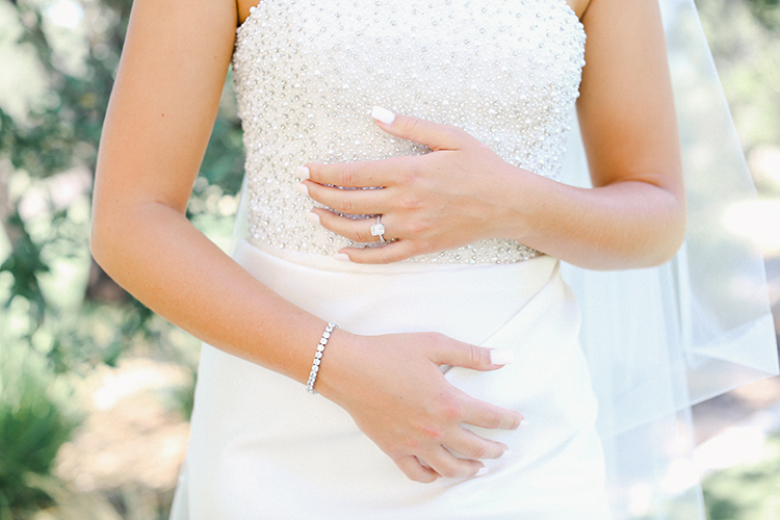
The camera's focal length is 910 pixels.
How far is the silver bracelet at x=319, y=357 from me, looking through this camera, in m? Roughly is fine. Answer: Around 0.71m.
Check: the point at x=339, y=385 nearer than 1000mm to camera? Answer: yes
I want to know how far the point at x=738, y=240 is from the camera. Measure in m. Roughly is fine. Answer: Roughly 1.02m from the viewpoint.
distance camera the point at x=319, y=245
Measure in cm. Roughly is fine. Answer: 80cm.
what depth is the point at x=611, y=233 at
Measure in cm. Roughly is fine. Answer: That's 83cm.
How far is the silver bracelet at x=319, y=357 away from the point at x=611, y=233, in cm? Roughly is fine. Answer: Close to 30cm.
